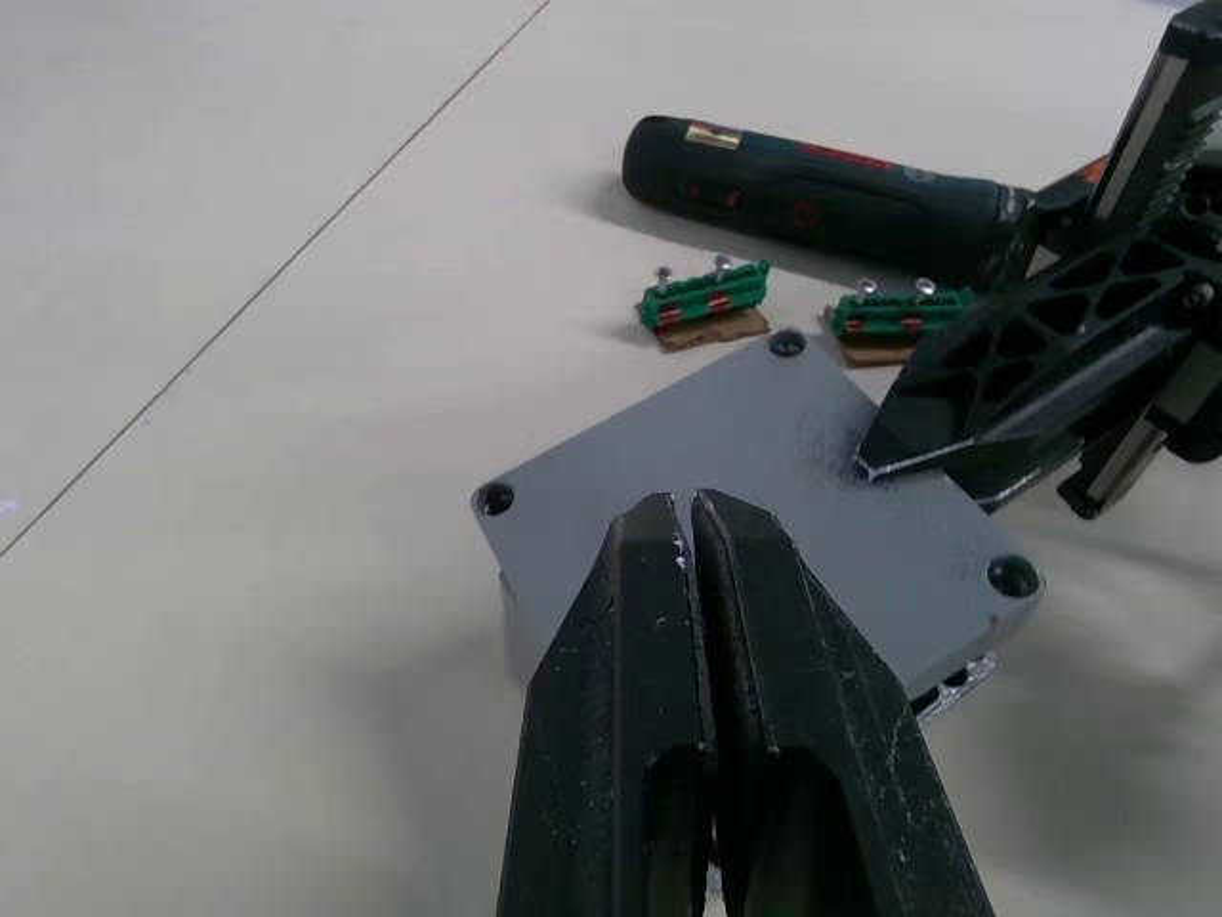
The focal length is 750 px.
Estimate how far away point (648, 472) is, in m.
0.144
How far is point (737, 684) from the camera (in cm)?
6.2
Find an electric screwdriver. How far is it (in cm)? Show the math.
Position in the image: (825, 199)
Edge pixels: (813, 247), (833, 150)
Span in the image = √((833 − 813)² + (247 − 150)²) = 99 px
Actual span ≈ 3.5 cm
Distance = focal length × actual span ÷ span in the image = 750 × 3.5 ÷ 99 = 26.5 cm
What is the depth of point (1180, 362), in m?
0.139
